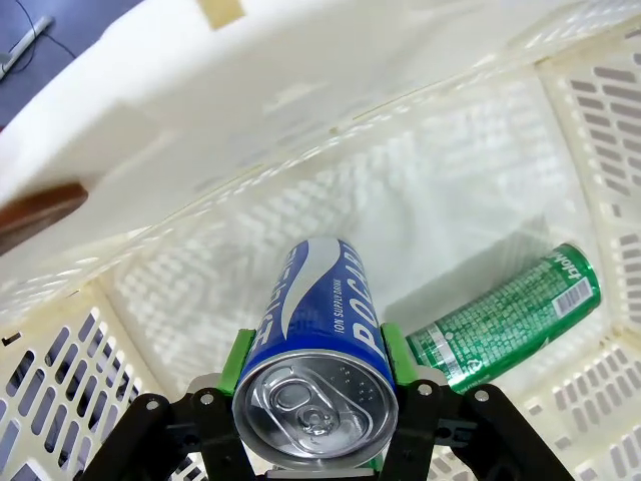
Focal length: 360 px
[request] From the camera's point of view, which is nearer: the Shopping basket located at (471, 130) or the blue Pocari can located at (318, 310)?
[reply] The blue Pocari can sits closer.
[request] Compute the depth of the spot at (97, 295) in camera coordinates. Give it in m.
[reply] 0.224 metres from the camera.
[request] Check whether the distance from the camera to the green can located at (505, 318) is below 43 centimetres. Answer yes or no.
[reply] yes
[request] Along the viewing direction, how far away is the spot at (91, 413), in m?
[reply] Roughly 0.171 metres from the viewpoint.
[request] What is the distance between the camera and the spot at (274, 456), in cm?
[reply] 10.6 centimetres from the camera.
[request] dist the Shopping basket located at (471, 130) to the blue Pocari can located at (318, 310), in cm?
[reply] Around 16.4 centimetres.
